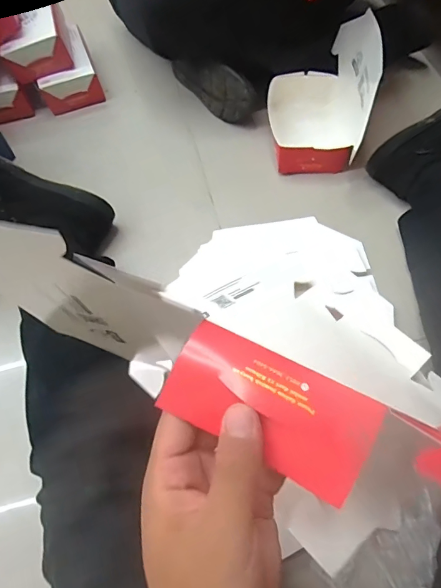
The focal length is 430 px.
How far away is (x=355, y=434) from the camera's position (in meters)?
0.217

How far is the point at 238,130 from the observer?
0.798 metres

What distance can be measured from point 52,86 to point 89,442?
0.686m

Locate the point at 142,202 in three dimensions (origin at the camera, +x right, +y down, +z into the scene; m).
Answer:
(-0.140, -0.163, 0.762)

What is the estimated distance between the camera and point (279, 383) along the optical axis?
0.741ft

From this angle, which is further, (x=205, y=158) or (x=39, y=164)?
(x=39, y=164)

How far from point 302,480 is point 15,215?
55.8cm

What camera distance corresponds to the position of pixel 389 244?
2.176 feet

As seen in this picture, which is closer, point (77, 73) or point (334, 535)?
point (334, 535)

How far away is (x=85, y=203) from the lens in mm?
654

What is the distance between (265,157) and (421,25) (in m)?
0.422

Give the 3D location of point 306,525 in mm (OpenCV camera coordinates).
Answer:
(73, 198, 366)

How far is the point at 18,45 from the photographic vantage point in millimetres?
762

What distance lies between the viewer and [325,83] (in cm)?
76.7

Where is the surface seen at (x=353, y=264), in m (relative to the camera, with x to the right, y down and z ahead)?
(0.201, -0.045, 0.644)

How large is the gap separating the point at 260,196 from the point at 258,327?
294 mm

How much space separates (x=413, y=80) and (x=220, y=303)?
0.645m

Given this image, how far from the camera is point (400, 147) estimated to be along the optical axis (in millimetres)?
654

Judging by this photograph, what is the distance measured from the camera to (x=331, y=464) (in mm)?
216

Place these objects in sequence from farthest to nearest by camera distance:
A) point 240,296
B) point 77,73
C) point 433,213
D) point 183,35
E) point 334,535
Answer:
point 77,73
point 183,35
point 433,213
point 240,296
point 334,535

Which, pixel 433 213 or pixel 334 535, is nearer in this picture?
pixel 334 535

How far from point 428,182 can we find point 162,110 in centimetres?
53.2

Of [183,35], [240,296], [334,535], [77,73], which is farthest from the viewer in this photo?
[77,73]
